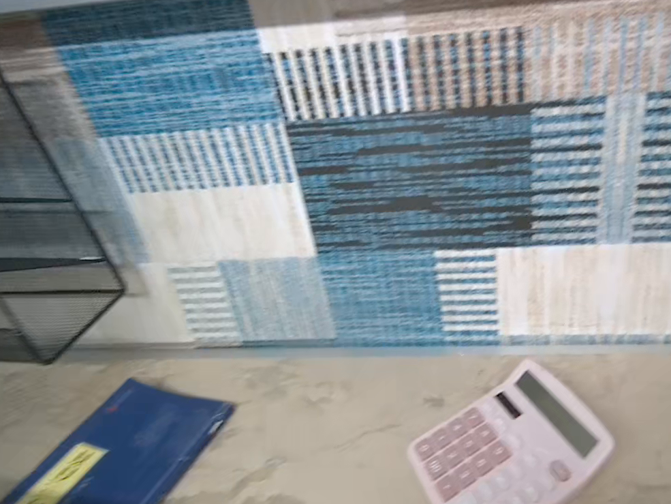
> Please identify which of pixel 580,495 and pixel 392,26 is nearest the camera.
pixel 580,495
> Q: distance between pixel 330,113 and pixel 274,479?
0.320m
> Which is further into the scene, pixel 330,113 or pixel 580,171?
pixel 330,113
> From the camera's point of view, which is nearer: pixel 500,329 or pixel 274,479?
pixel 274,479
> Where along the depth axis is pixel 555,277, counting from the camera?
0.457m
